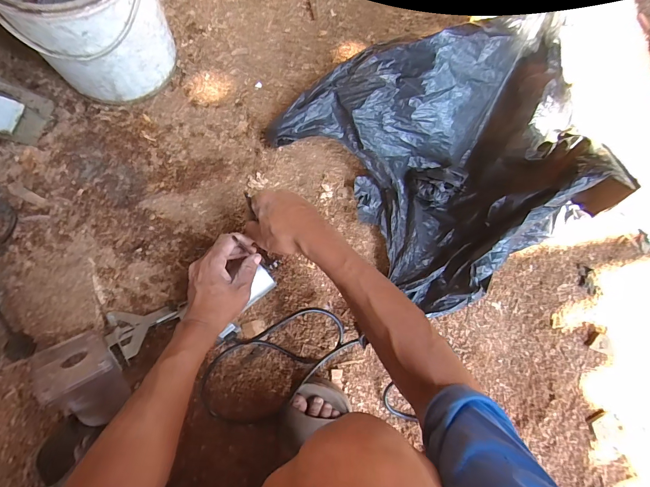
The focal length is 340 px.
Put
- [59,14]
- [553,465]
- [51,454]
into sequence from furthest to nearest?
1. [553,465]
2. [51,454]
3. [59,14]

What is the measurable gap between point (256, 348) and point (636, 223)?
2.330 feet

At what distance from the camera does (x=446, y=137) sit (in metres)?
0.548

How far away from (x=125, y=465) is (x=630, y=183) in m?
0.682

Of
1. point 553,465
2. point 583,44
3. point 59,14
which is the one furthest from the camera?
point 583,44

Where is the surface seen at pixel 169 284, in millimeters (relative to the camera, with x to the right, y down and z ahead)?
(-251, 65, 544)

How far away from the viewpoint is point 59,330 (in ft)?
1.720

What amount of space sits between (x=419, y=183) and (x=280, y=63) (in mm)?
309

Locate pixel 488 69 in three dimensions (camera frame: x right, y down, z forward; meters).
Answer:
(0.243, -0.259, 0.499)

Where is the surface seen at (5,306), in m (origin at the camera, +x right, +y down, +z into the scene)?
(-0.471, 0.094, 0.501)

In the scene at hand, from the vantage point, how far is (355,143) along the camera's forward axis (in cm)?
53.8

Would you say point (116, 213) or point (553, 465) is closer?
point (116, 213)

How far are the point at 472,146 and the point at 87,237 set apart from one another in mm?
645

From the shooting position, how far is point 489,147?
1.833 ft

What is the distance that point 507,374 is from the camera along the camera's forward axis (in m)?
0.594

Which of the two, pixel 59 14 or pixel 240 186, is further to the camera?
pixel 240 186

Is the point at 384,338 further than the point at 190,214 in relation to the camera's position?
No

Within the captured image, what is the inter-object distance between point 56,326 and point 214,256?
30.4cm

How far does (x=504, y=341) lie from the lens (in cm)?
59.7

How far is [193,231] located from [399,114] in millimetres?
376

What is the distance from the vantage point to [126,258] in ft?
1.749

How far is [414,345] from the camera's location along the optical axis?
0.341 m

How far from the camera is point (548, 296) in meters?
0.608
